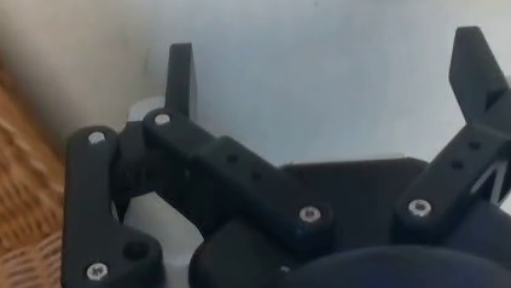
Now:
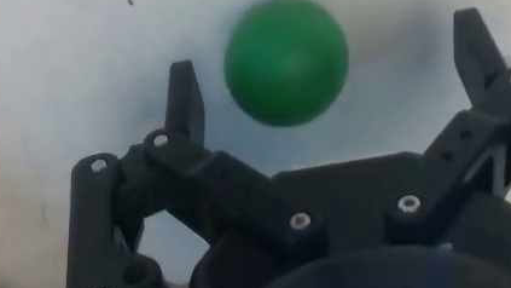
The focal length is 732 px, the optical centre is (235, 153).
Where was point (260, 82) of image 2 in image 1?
out of view
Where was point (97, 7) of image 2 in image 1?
out of view
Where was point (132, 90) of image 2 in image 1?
out of view
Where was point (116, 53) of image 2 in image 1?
out of view
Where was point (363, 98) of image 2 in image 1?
out of view
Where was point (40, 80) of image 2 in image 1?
out of view
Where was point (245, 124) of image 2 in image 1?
out of view
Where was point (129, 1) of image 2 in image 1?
out of view
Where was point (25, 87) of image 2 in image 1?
out of view
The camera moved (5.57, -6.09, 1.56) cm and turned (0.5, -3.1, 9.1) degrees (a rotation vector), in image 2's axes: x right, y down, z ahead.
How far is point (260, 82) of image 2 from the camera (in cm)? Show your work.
In image 1: out of view, so can't triangulate
Estimated depth: about 23.7 cm
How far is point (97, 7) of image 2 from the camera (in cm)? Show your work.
In image 1: out of view, so can't triangulate
Estimated depth: about 26.2 cm
